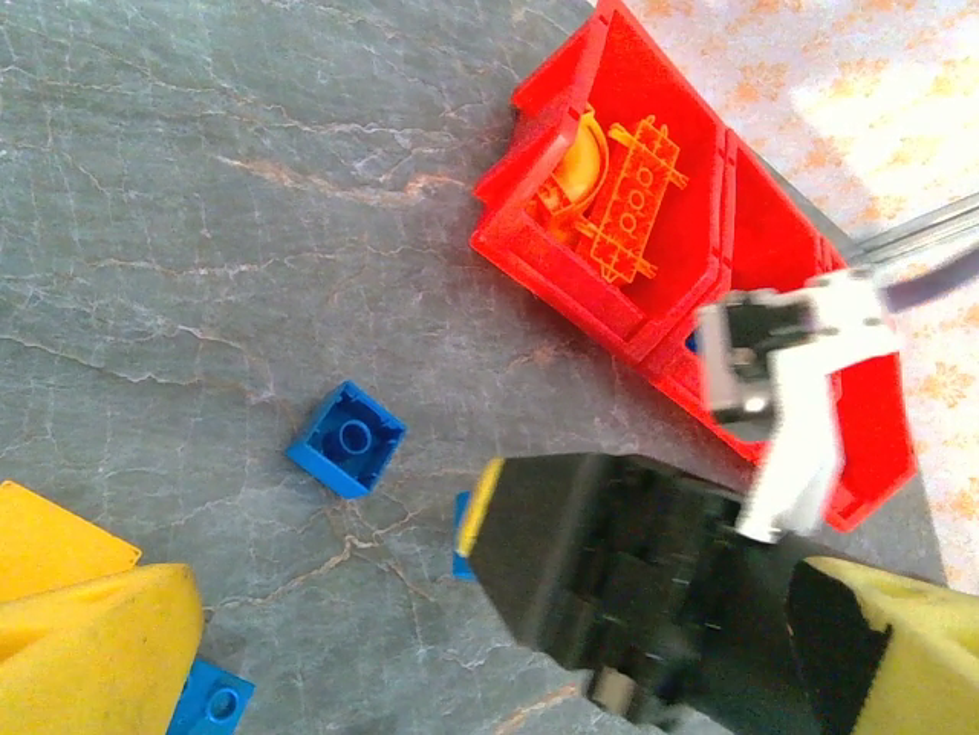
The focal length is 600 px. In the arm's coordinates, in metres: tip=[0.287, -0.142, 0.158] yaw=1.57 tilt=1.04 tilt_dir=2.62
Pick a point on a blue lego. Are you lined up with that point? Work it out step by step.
Blue lego: at (352, 437)
Where the gripper would land if lowered vertically: (208, 608)
Error right in the image ≈ 0.039 m
Error up in the image ≈ 0.062 m
Image right, in the arm's axes = (cos(yaw), sin(yaw)) = (cos(1.57), sin(1.57)) = (0.001, 1.000)
Image up, in the arm's axes = (-sin(yaw), cos(yaw)) = (-1.000, 0.001)
Move = error right * image right + error up * image up = 0.039 * (0.001, 1.000) + 0.062 * (-1.000, 0.001) = (-0.062, 0.039) m
New position = tip + move = (0.287, -0.142) + (-0.062, 0.039) = (0.225, -0.103) m
Distance to move = sqrt((-0.062)^2 + 0.039^2) = 0.073 m
Lined up (within 0.02 m)? 0.073 >= 0.02, so no
